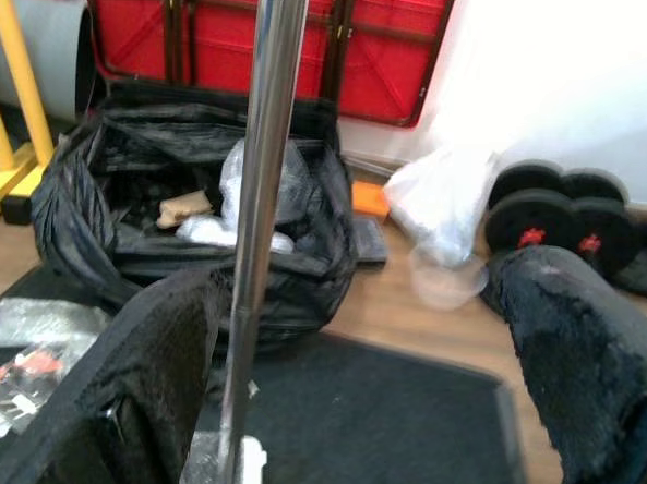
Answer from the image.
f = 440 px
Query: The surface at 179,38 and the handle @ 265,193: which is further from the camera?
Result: As for the surface at 179,38 and the handle @ 265,193, the farther away is the surface at 179,38.
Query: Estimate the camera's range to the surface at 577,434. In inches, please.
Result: The distance between the lens and the surface at 577,434 is 2.9 in.
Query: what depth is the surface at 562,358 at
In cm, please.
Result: The distance from the camera to the surface at 562,358 is 7.9 cm.
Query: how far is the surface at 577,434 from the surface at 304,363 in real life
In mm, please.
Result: The straight-line distance between the surface at 304,363 and the surface at 577,434 is 702 mm.
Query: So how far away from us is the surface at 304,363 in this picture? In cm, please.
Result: From the viewpoint of this photo, the surface at 304,363 is 75.1 cm away.
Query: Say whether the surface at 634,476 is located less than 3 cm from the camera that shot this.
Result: No.
